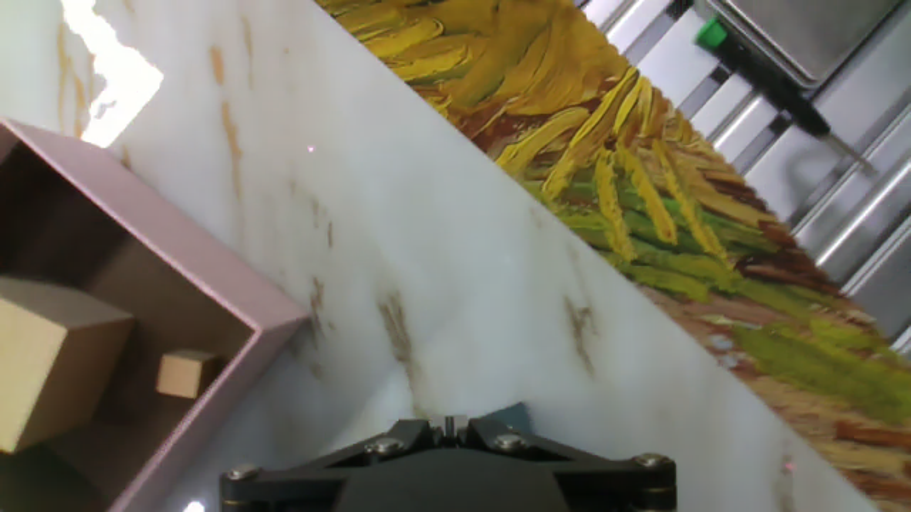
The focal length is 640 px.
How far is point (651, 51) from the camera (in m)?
0.334
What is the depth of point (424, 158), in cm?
33.6
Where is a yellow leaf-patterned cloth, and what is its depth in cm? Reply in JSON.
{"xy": [598, 158], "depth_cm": 33.2}
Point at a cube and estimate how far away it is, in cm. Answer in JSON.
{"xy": [184, 373], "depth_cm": 31.6}
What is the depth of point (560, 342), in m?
0.334
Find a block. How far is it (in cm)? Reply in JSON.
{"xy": [50, 356], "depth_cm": 28.0}
